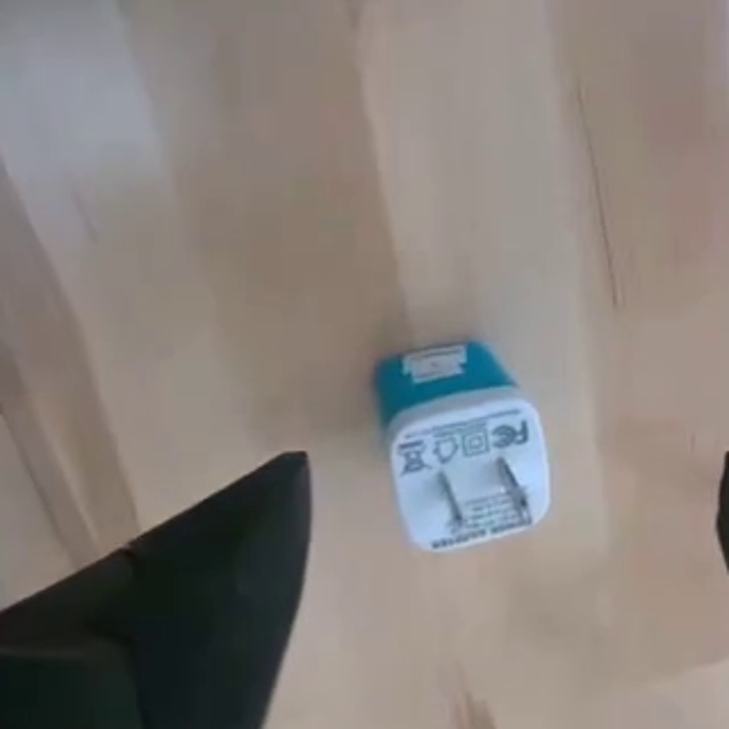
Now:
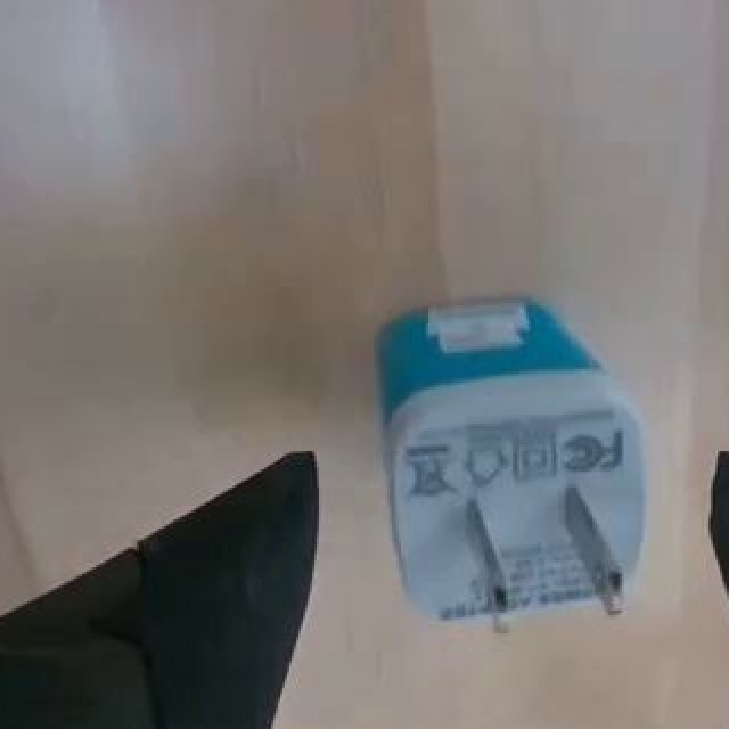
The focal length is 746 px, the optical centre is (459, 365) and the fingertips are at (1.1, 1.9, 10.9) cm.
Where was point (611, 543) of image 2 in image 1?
[528, 490]
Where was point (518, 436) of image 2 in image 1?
[464, 430]
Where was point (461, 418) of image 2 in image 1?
[428, 423]
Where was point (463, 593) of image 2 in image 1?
[443, 530]
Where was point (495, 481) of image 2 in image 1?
[453, 459]
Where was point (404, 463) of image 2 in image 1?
[397, 454]
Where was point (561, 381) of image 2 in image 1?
[486, 394]
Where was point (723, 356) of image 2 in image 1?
[608, 356]
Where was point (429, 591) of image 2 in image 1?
[422, 531]
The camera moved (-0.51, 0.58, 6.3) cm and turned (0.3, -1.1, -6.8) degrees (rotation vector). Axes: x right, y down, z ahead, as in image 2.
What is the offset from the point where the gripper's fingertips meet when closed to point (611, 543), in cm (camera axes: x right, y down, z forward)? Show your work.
In image 1: (528, 490)
Lens distortion: small
With the camera's turn undone = (528, 490) rotated by (-0.3, 1.1, 6.8) degrees = (527, 502)
Disparity in x = 527 - 611 = -84 px
Pixels from centre = 527 - 459 = 68 px
Depth = (focal length × move right - pixels from centre × move ahead) / disparity = (746 × (-0.51) - 68 × 6.3) / (-84) = (-380.46 - 428.4) / (-84) = -808.86 / (-84) = 9.6 cm
Right of the camera = (x - centre x) × depth / focal length = (611 - 459) × 9.6 / 746 = 2.0 cm
Down from the camera = (y - centre y) × depth / focal length = (543 - 365) × 9.6 / 746 = 2.3 cm
Offset = (right, down, depth) - fingertips = (2.0, 2.3, 9.6) - (1.1, 1.9, 10.9) = (0.9, 0.4, -1.3) cm
Between the fingers? yes
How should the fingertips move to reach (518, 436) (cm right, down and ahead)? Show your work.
In image 1: (464, 430)
Lens distortion: small
With the camera's turn undone = (464, 430) rotated by (-0.3, 1.1, 6.8) degrees = (470, 435)
Disparity in x = 470 - 518 = -48 px
Pixels from centre = 470 - 459 = 11 px
Depth = (focal length × move right - pixels from centre × move ahead) / disparity = (746 × (-0.51) - 11 × 6.3) / (-48) = (-380.46 - 69.3) / (-48) = -449.76 / (-48) = 9.4 cm
Right of the camera = (x - centre x) × depth / focal length = (518 - 459) × 9.4 / 746 = 0.7 cm
Down from the camera = (y - centre y) × depth / focal length = (436 - 365) × 9.4 / 746 = 0.9 cm
Offset = (right, down, depth) - fingertips = (0.7, 0.9, 9.4) - (1.1, 1.9, 10.9) = (-0.4, -1.0, -1.5) cm
Between the fingers? maybe
